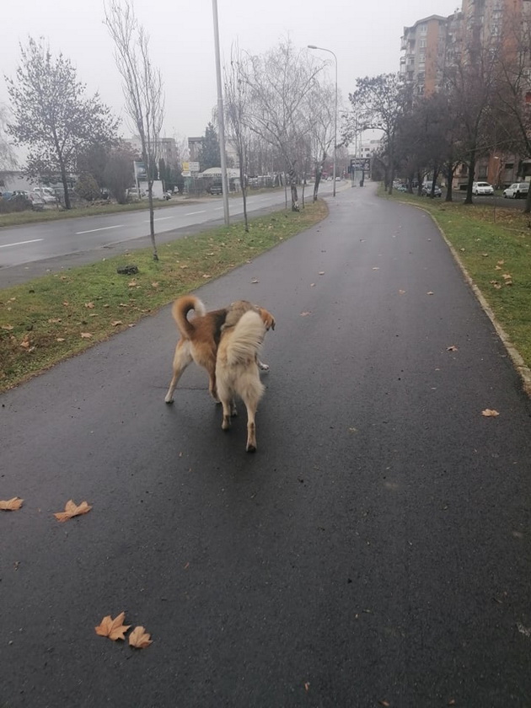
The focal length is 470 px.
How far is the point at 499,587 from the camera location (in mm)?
2475

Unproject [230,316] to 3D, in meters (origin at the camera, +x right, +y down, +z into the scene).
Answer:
(-0.31, -0.34, 4.25)

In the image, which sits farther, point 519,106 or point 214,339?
point 519,106

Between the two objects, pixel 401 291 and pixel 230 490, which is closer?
pixel 230 490

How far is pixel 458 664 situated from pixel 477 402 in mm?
2791

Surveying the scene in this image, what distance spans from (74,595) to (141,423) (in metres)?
1.93

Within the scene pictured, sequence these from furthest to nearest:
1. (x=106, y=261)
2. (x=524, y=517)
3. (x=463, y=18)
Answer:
(x=463, y=18)
(x=106, y=261)
(x=524, y=517)

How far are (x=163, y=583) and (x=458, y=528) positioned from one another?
5.82ft

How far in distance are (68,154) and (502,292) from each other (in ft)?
114

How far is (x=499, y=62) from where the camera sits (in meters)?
26.0

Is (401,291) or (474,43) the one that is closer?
(401,291)

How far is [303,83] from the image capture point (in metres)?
30.0

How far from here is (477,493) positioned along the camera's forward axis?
320 cm

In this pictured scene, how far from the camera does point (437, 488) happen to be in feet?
10.7

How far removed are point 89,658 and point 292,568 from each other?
108cm

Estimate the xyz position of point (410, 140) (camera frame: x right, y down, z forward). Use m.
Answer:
(12.98, -19.07, 42.34)

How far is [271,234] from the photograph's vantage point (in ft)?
58.9

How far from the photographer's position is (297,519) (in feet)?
9.91

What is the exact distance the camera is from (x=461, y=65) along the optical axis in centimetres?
3350

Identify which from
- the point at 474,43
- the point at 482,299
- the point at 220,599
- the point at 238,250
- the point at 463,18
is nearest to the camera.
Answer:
the point at 220,599

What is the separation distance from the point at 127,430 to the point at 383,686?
2902mm

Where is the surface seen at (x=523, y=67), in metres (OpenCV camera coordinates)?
(13.42, -14.91, 24.64)

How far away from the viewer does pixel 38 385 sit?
5.23m
